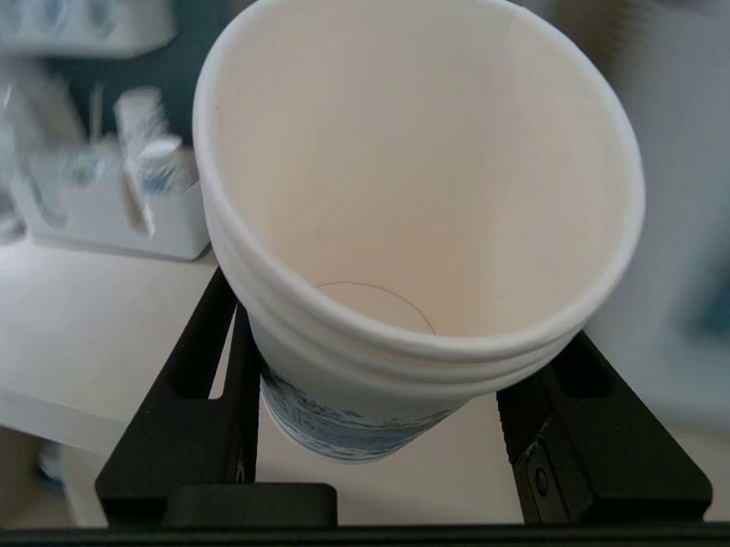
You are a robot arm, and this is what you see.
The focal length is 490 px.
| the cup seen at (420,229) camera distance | 14 cm |
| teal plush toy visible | false |
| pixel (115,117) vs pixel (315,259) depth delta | 58 cm |
